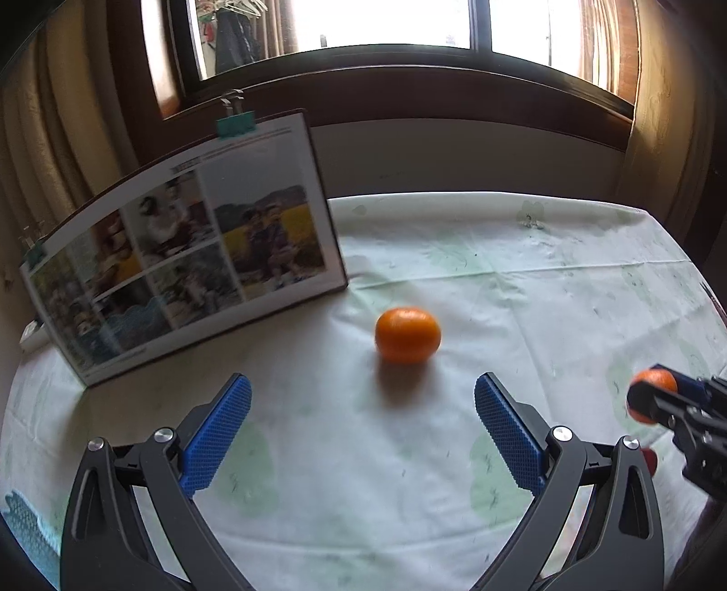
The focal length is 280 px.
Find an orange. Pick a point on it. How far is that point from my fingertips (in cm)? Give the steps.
Where the fingertips would meet: pixel (360, 370), depth ≈ 13.1 cm
Orange: pixel (407, 333), depth ≈ 16.3 cm
Ahead = object depth - fingertip depth = 16.3 - 13.1 = 3.2 cm
Right of the fingertips ≈ 2.8 cm
Down from the fingertips ≈ -1.4 cm
Straight-line distance = sqrt(ahead^2 + right^2 + down^2) = sqrt(3.2^2 + 2.8^2 + (-1.4)^2) = 4.5 cm
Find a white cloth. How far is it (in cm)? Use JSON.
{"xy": [362, 474], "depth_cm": 13.1}
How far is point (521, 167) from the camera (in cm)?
52.0
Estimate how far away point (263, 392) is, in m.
0.17
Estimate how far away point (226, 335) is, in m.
0.21
